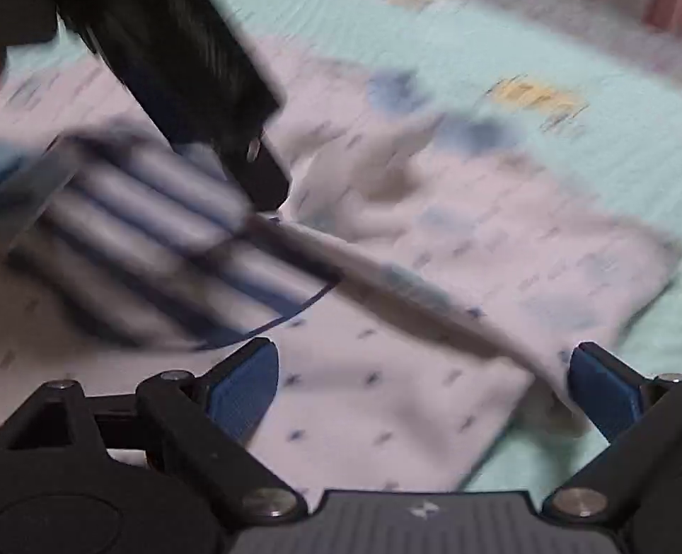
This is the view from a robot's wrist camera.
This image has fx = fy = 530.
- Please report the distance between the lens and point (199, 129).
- 15.7 centimeters.
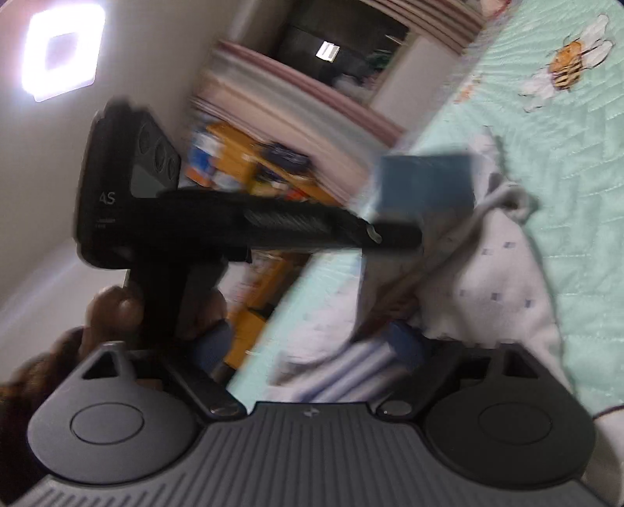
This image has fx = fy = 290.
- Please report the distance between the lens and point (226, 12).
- 200.3 centimeters.
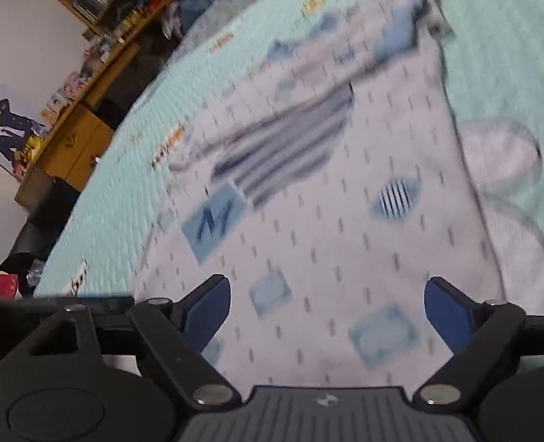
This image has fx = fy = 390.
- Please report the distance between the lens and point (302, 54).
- 40.2 centimeters.
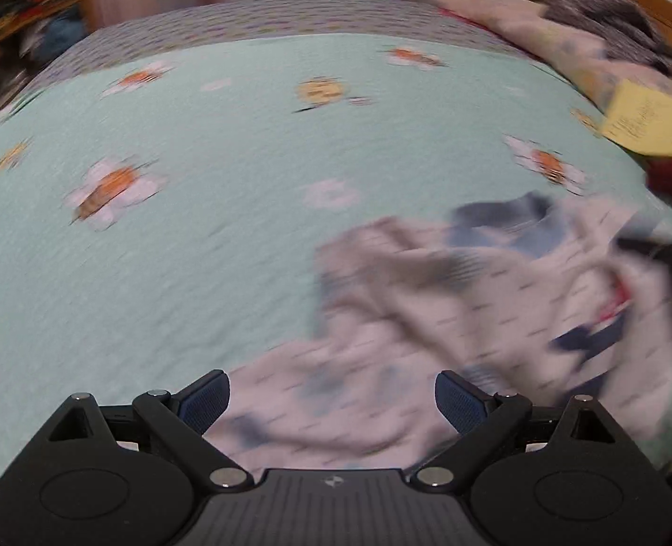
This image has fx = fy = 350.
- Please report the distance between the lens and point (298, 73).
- 55.1 centimeters.
